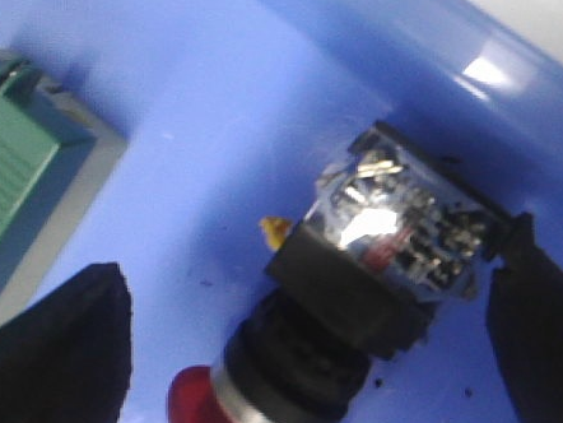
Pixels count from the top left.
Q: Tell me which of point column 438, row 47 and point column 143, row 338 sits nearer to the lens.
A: Point column 438, row 47
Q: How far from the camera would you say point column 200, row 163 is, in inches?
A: 6.0 inches
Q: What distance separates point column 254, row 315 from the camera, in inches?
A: 5.4 inches
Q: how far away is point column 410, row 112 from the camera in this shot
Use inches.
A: 5.4 inches
